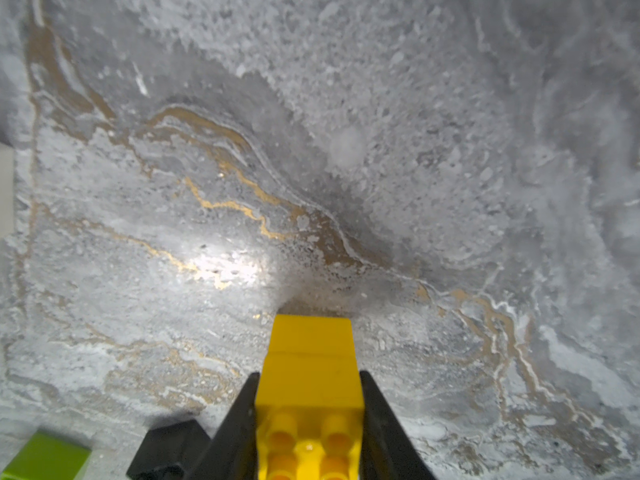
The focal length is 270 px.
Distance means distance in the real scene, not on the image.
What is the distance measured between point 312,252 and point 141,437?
14.6cm

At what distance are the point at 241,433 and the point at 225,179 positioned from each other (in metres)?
0.070

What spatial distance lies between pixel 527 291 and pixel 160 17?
151 millimetres

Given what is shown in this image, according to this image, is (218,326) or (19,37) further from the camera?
(218,326)

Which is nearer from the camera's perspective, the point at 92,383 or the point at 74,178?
the point at 74,178

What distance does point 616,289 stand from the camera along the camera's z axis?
10.7 centimetres

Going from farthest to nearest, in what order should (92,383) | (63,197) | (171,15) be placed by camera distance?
1. (92,383)
2. (63,197)
3. (171,15)

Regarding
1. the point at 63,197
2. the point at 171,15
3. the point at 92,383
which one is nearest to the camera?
the point at 171,15

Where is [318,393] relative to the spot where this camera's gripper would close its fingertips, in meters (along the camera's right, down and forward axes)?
(0.002, -0.009, -0.020)

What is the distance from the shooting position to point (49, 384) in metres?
0.132

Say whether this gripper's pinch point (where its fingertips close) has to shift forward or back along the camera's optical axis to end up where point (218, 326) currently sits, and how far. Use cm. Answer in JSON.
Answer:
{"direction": "forward", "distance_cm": 2.0}

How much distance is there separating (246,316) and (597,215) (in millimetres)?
134

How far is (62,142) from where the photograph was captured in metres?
0.086

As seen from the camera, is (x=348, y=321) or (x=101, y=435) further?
(x=101, y=435)

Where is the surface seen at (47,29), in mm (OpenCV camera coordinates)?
(-78, -56, 73)

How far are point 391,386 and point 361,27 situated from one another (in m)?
0.134

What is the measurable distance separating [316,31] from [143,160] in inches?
2.64

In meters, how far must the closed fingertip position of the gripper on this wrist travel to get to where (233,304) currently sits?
0.044

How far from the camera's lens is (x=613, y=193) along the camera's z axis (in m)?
0.092

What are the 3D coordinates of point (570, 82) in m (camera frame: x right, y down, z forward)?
(0.072, -0.042, 0.079)

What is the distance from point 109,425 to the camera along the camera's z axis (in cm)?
14.5

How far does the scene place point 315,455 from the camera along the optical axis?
7.4 cm

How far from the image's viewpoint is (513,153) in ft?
0.285

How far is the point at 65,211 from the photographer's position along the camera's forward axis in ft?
0.314

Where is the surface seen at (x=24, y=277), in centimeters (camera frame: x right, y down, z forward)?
(-12.2, 1.4, 10.7)

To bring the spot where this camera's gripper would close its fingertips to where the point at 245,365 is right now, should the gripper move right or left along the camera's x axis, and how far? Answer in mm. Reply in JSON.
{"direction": "left", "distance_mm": 33}

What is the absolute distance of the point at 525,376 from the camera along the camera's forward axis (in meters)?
0.127
